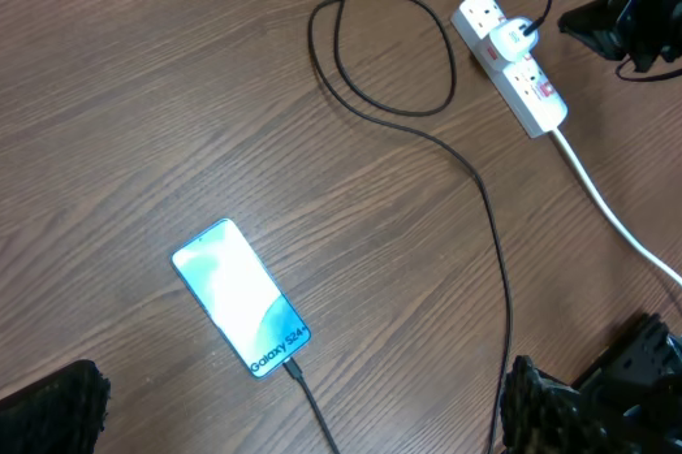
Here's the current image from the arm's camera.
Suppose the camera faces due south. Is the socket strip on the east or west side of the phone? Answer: west
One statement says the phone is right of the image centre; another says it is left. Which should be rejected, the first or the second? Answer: the first
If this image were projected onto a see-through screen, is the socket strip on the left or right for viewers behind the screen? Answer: left
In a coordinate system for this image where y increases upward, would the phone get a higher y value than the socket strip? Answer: no
